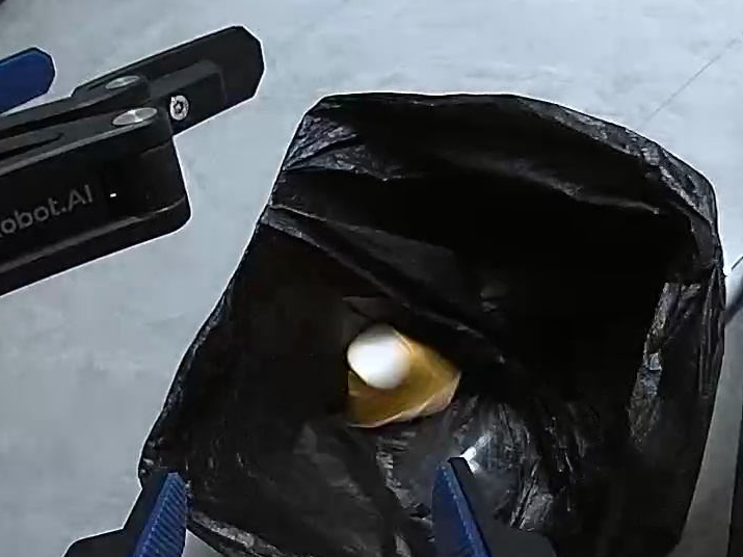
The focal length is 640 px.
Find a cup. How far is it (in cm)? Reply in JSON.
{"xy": [399, 376], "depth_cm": 52.1}
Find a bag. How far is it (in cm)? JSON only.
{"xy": [519, 205], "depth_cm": 44.8}
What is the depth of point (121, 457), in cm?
68.1
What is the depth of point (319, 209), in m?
0.476
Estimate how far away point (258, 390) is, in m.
0.479
